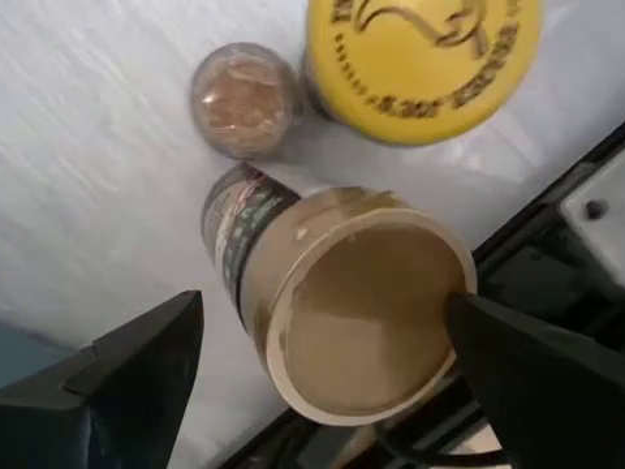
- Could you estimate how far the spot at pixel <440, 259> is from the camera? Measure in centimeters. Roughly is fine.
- 11 centimeters
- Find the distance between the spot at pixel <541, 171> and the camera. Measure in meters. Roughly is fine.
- 0.21 meters
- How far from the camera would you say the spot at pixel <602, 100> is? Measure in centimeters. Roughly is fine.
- 20 centimeters
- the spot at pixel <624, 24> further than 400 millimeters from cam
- no
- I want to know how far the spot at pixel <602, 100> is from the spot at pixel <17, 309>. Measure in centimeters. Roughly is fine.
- 31 centimeters
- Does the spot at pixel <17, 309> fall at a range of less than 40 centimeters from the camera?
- yes
